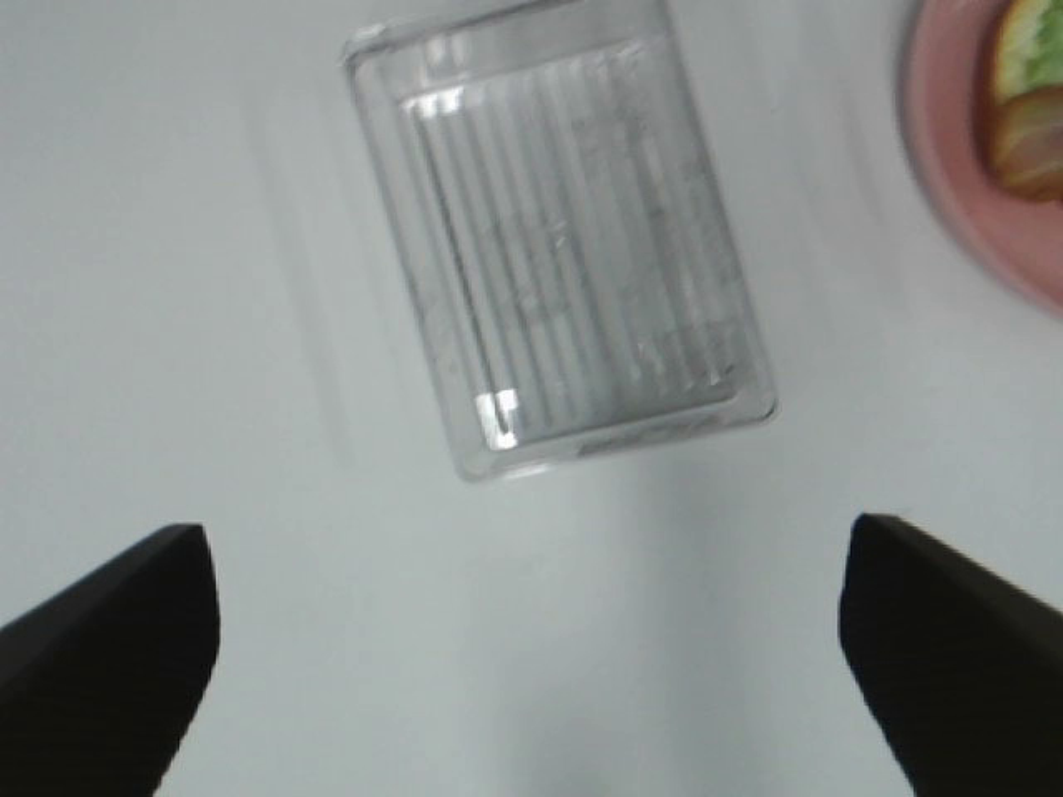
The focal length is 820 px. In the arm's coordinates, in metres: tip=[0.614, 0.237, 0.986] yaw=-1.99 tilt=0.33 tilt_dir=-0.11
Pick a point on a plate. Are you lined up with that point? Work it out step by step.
Plate: pixel (1014, 233)
Where the gripper would land: (573, 406)
Gap right in the picture ≈ 0.183 m
Gap up in the picture ≈ 0.079 m
Picture right, in the arm's axes = (cos(yaw), sin(yaw)) = (cos(-1.99), sin(-1.99)) = (-0.407, -0.913)
Picture up, in the arm's axes = (-sin(yaw), cos(yaw)) = (0.913, -0.407)
Move = gap right * picture right + gap up * picture up = 0.183 * (-0.407, -0.913) + 0.079 * (0.913, -0.407) = (-0.002, -0.199) m
Goal = tip + move = (0.614, 0.237) + (-0.002, -0.199) = (0.612, 0.038) m
Length of the move = sqrt((-0.002)^2 + (-0.199)^2) = 0.199 m
Lined up (within 0.02 m)? 0.199 >= 0.02, so no
